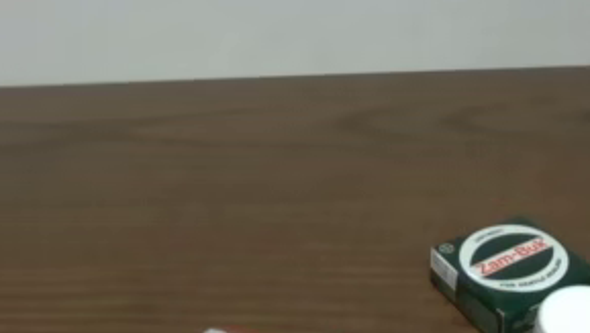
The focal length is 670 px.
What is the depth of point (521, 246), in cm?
35.4
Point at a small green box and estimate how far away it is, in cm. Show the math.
Pixel: (501, 264)
Edge pixels: (458, 307), (552, 238)
Apparent size = √((552 − 458)² + (307 − 238)²) = 117 px
True size ≈ 6.2 cm
Depth = focal length × true size / apparent size = 670 × 6.2 / 117 = 35.5 cm
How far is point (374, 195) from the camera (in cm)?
45.1
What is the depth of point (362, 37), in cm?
61.2
